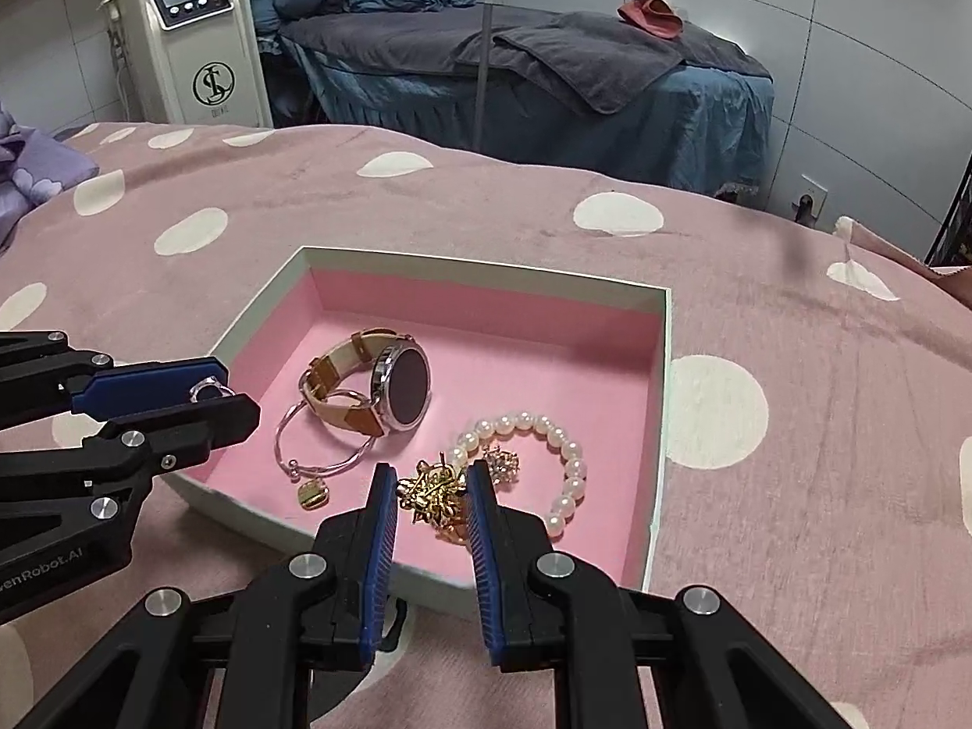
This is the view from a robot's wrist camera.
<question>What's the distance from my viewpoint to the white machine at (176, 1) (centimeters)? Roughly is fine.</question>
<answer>92</answer>
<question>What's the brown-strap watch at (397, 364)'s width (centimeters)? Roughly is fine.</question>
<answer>6</answer>
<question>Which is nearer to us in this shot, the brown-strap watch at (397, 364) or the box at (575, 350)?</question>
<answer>brown-strap watch</answer>
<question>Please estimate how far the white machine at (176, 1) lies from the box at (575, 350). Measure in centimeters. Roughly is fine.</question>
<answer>143</answer>
